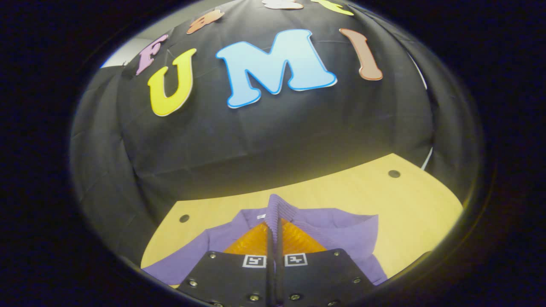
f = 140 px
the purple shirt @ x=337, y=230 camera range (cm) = 23.8
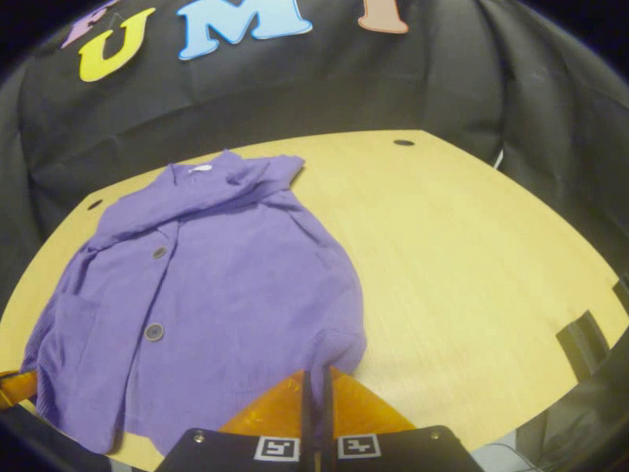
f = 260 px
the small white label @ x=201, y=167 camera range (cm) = 49.3
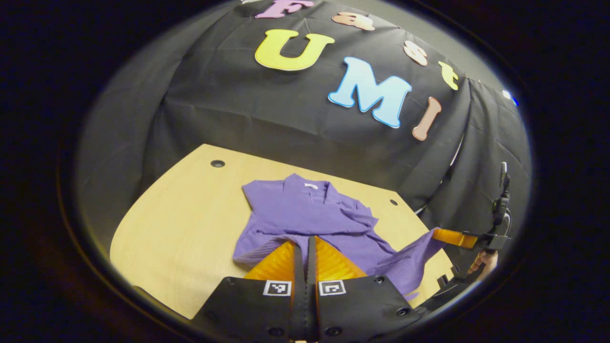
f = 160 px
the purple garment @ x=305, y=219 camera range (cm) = 40.2
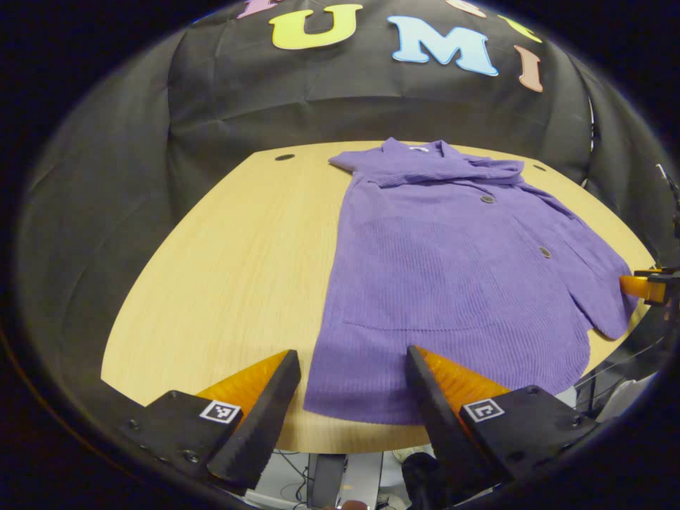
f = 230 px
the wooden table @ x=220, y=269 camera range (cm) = 25.5
